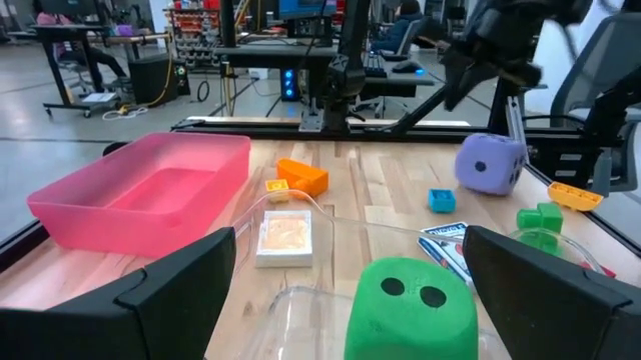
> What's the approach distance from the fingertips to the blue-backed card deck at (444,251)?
22.0 cm
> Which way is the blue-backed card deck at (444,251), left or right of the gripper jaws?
right
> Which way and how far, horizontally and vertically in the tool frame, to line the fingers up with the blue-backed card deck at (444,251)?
12.5 cm right; 14.1 cm down
